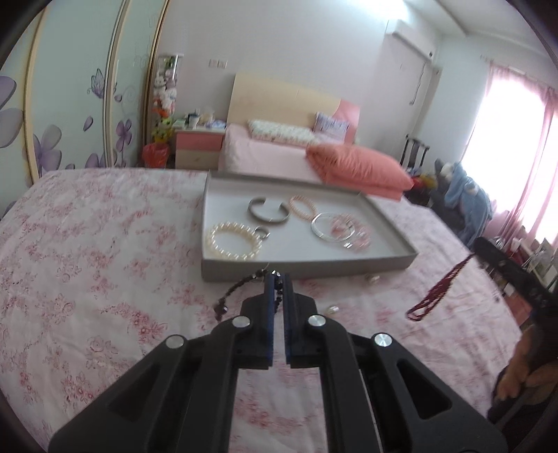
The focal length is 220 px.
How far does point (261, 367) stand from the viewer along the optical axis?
6.4 centimetres

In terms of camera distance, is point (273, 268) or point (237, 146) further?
point (237, 146)

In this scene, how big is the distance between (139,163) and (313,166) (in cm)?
165.4

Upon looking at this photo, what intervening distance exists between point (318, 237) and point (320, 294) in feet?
0.354

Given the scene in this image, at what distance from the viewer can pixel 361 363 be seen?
0.062 m

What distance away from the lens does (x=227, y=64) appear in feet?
5.264

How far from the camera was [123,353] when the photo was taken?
4.80 inches

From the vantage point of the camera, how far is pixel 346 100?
209.8cm

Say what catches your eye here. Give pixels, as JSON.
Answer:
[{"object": "dark beaded strand", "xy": [240, 283]}]

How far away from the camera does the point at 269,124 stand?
1.924 m

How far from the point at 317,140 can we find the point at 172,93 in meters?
1.452

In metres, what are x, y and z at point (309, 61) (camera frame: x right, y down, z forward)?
(0.332, -1.748, 1.742)

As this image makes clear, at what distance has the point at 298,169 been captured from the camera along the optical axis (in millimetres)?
1413

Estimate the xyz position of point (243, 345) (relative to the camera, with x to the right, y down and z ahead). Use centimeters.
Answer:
(-1.2, 4.2, 6.7)

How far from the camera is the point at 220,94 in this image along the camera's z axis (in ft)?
5.879

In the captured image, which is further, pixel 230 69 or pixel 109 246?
pixel 230 69

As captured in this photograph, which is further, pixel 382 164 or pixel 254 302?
pixel 382 164

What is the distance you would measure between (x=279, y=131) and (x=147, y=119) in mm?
1350
